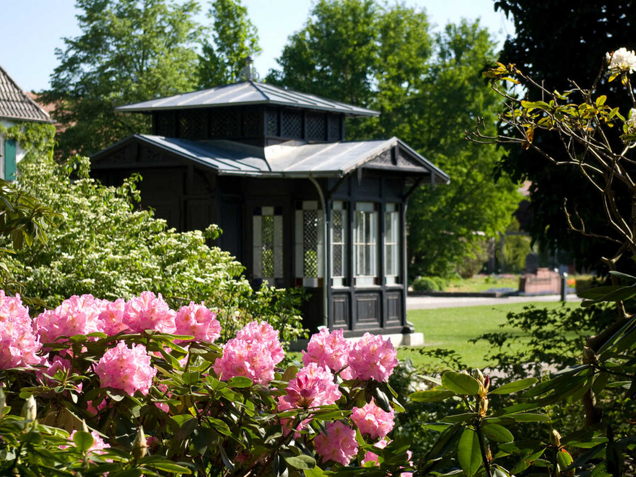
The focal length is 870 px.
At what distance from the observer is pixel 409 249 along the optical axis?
4161 cm

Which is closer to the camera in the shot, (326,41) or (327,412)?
(327,412)

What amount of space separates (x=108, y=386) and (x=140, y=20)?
36.5 m

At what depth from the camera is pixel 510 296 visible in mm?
37898

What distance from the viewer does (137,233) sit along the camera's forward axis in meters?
10.7

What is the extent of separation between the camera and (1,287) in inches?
236

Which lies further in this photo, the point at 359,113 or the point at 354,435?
the point at 359,113

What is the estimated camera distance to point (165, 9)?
125 ft

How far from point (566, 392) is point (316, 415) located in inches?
30.9

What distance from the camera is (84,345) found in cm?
264

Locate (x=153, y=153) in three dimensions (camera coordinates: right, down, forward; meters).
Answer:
(-3.26, -1.68, 17.20)

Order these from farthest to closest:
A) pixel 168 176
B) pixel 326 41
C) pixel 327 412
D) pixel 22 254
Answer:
pixel 326 41 → pixel 168 176 → pixel 22 254 → pixel 327 412

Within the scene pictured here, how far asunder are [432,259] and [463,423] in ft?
129

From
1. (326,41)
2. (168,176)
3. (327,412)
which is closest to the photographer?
(327,412)

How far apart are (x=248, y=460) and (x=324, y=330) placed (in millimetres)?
494

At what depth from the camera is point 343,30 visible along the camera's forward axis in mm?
41590

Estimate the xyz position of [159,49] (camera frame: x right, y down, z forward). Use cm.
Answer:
(-675, -806, 3689)

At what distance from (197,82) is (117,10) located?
449 cm

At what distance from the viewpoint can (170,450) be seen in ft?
7.98

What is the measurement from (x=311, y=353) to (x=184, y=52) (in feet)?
124

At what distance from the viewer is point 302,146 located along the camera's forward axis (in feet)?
60.4

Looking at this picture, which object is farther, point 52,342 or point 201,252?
point 201,252

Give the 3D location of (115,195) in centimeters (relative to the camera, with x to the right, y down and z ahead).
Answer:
(-339, -72, 1451)
